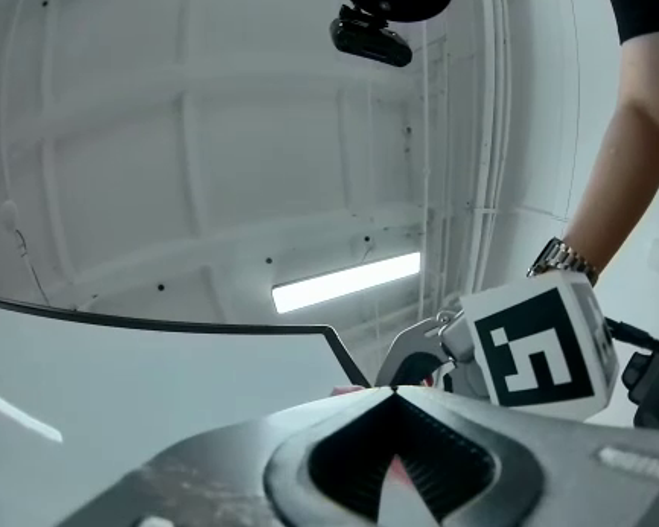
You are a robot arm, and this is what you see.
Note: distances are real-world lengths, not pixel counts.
point-to-point distance pixel (516, 188)–pixel (378, 358) - 2.7 m
pixel (270, 150) depth from viewpoint - 2.0 m
range pixel (442, 203) to pixel (422, 162) - 0.6 m
